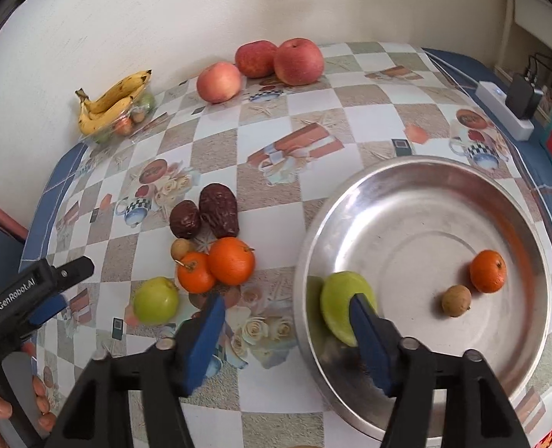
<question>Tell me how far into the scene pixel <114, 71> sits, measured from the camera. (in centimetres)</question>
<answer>Approximately 36.1 cm.</answer>
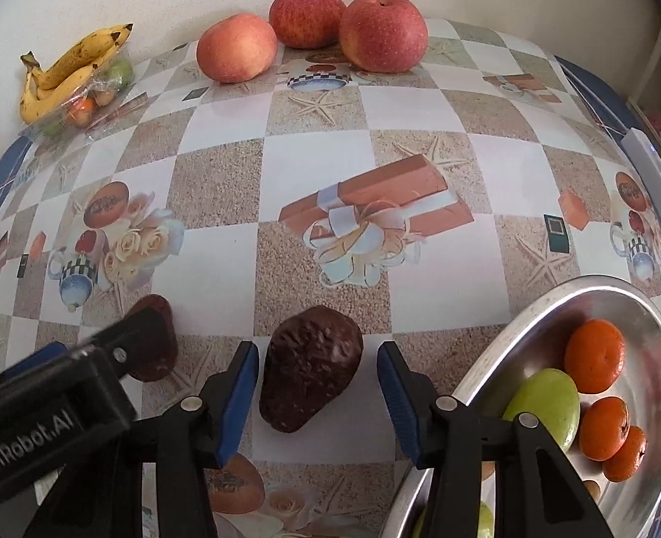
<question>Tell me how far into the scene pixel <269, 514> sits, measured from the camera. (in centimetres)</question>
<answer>Approximately 9.9 cm.</answer>
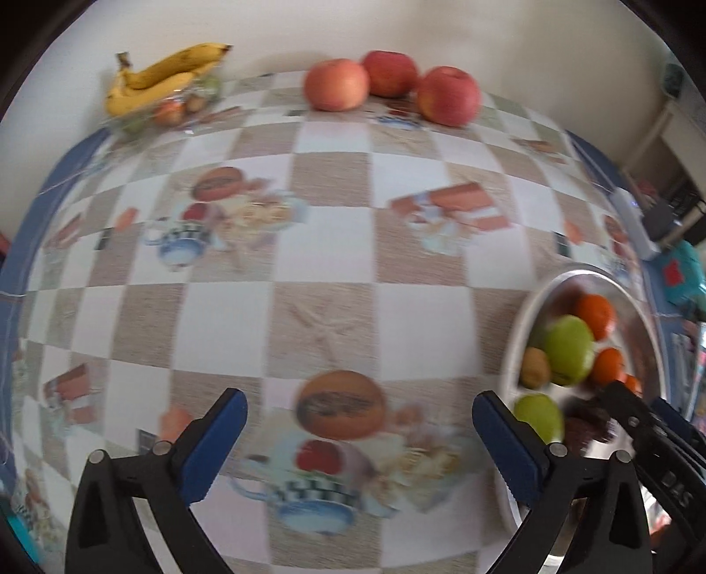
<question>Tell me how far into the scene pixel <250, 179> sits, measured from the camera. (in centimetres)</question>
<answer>Approximately 19.3 cm.</answer>
